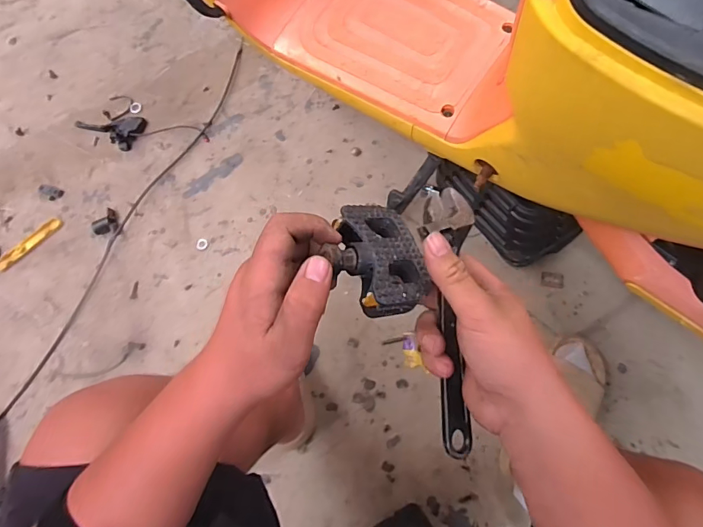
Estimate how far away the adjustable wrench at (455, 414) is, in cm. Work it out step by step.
Opposite edges: (447, 188), (447, 454)
Actual size across the view ≈ 20.8 cm
Apparent size = 454 − 188 = 266 px
Focal length ≈ 440 px
Distance from the camera = focal length × actual size / apparent size = 440 × 20.8 / 266 = 34.4 cm
